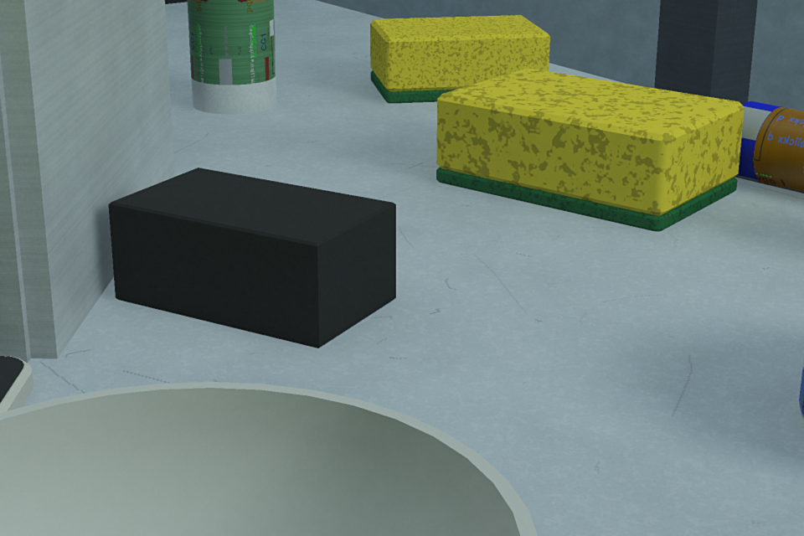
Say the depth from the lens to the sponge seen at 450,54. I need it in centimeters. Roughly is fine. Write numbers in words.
Seventy centimetres.
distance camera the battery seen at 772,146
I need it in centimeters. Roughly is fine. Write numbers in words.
Fifty-five centimetres.
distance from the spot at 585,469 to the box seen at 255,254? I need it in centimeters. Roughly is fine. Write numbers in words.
Thirteen centimetres.
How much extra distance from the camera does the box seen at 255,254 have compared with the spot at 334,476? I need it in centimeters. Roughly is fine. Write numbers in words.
Thirteen centimetres.
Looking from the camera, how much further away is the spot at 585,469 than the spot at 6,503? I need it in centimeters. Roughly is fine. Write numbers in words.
Seven centimetres.
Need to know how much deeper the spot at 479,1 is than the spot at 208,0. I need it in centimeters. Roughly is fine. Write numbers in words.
Three hundred six centimetres.
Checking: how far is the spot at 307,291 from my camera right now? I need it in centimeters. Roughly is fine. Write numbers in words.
Forty-one centimetres.
